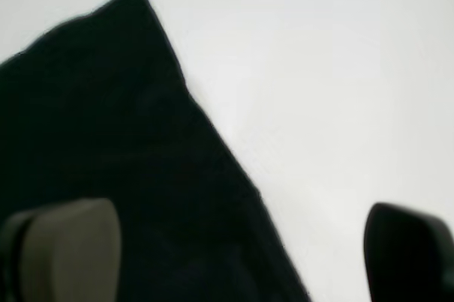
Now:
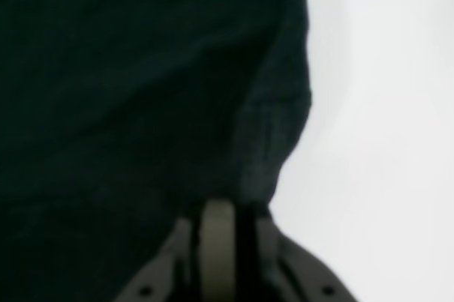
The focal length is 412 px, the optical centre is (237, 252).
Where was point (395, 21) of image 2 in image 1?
[298, 135]
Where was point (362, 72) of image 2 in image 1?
[276, 169]
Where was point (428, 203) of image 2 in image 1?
[317, 261]
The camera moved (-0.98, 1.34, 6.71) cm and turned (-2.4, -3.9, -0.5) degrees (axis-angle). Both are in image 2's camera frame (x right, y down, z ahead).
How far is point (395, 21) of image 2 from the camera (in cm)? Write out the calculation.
Match in image 1: (298, 135)
Lens distortion: small
Corrected for the turn = (298, 135) rotated by (2.4, 3.9, 0.5) degrees = (329, 115)
Shift in y = 115 - 21 = 94 px
Pixels from centre = 115 - 252 = -137 px
Depth = (focal length * move down - pixels from centre * move ahead) / shift = (412 * 1.34 - (-137) * 6.71) / 94 = (552.08 - (-919.27)) / 94 = 1471.35 / 94 = 15.7 cm
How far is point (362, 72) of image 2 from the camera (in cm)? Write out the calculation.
Match in image 1: (276, 169)
Lens distortion: small
Corrected for the turn = (276, 169) rotated by (2.4, 3.9, 0.5) degrees = (306, 151)
Shift in y = 151 - 72 = 79 px
Pixels from centre = 151 - 252 = -101 px
Depth = (focal length * move down - pixels from centre * move ahead) / shift = (412 * 1.34 - (-101) * 6.71) / 79 = (552.08 - (-677.71)) / 79 = 1229.79 / 79 = 15.6 cm
